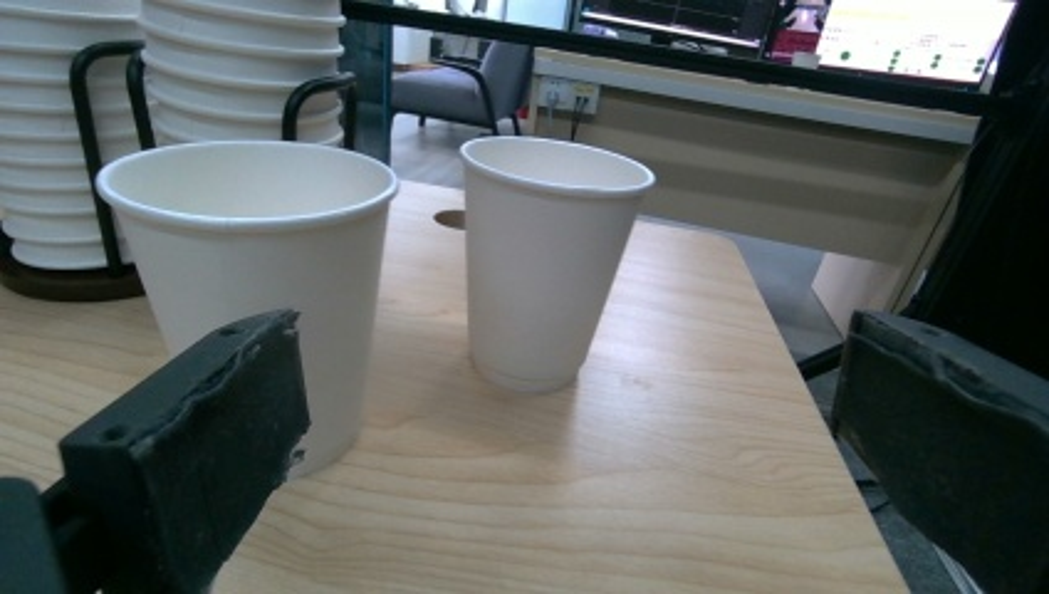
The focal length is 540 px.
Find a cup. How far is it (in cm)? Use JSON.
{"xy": [555, 191], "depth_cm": 20.9}
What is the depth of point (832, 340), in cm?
183.5
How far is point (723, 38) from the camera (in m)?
1.762
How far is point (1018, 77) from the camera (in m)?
1.077
